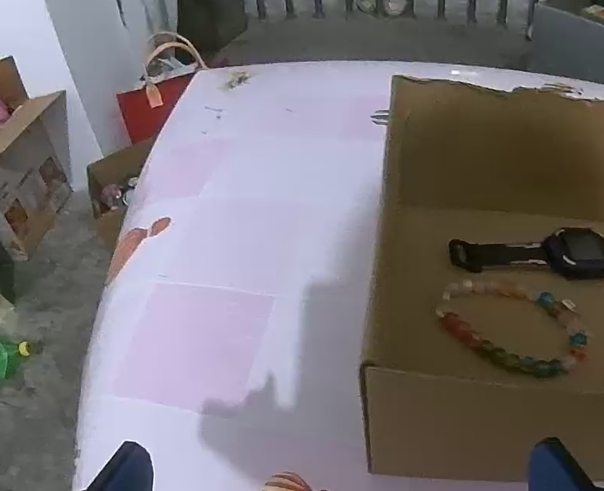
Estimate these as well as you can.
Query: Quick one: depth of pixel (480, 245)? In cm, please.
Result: 32.3 cm.
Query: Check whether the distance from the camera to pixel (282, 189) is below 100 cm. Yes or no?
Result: yes
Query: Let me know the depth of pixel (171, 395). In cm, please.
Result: Pixel (171, 395) sits about 27.6 cm away.
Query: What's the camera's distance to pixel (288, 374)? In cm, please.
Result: That's 27.5 cm.
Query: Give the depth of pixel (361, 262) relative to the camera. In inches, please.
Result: Close to 13.1 in.
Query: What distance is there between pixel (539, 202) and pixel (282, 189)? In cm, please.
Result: That's roughly 21.2 cm.
